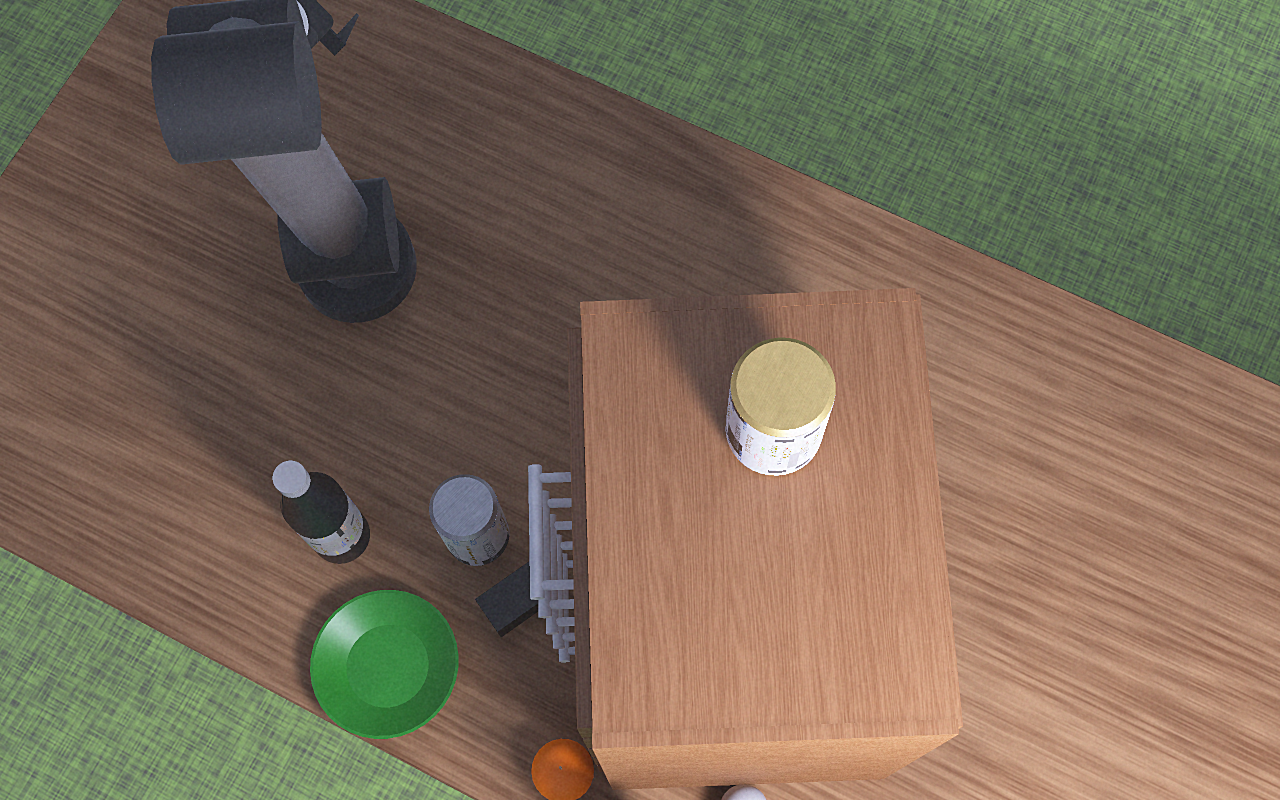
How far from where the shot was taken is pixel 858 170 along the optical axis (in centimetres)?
246.4

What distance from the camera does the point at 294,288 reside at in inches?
66.90

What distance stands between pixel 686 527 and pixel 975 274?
2.130 feet

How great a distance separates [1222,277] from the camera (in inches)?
94.38

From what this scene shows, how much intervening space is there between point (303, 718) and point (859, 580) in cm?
127.2

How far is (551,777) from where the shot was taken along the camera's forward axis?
1.48 m

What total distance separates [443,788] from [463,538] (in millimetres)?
815

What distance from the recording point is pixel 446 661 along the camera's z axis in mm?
1556

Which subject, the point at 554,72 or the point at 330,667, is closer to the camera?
the point at 330,667

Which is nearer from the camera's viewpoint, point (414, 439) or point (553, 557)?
point (553, 557)

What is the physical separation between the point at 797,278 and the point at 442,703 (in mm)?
584

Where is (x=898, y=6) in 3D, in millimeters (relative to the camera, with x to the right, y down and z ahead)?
(422, -642, 2553)

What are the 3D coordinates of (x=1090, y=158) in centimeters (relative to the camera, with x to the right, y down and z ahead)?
(70.9, -38.0, 246.3)

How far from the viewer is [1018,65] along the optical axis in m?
2.52

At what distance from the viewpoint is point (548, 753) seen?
4.896 feet

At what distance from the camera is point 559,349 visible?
5.486ft

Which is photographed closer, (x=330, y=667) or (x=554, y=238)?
(x=330, y=667)
